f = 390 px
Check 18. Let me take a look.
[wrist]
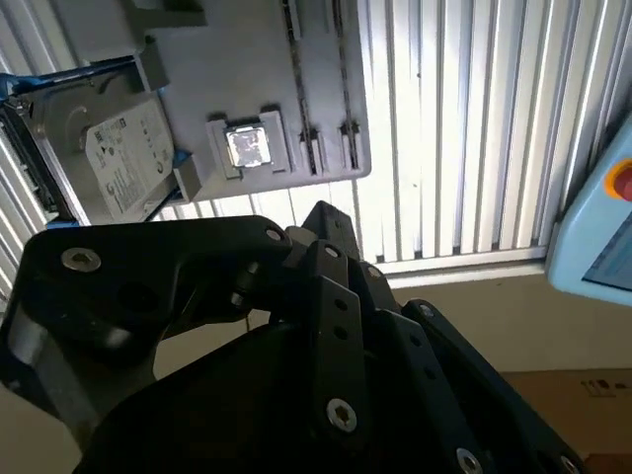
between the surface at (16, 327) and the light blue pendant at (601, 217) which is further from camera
light blue pendant at (601, 217)
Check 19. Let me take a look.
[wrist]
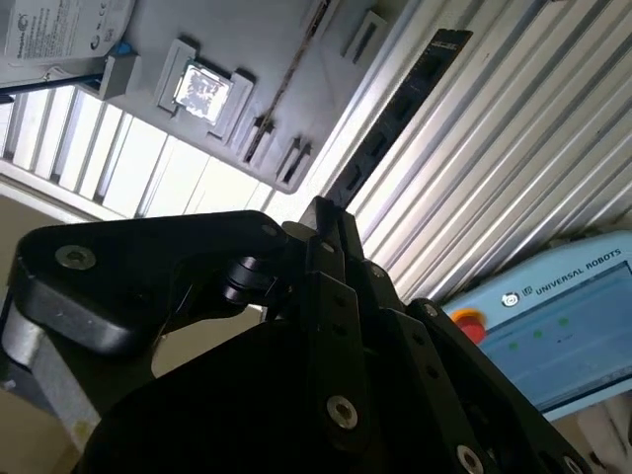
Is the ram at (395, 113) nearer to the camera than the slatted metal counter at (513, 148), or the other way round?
ram
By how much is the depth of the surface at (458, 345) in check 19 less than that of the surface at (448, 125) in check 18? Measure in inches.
9.5
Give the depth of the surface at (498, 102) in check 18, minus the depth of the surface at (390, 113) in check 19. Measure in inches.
6.9
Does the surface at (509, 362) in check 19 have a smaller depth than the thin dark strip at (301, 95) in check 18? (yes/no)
No.
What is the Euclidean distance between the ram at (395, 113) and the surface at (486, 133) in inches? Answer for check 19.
8.6
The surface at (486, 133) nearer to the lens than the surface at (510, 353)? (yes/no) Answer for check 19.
Yes.
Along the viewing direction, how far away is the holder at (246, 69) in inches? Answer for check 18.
12.4
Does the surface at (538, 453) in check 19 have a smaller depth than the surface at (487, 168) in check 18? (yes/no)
Yes.
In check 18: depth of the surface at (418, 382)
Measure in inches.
3.0
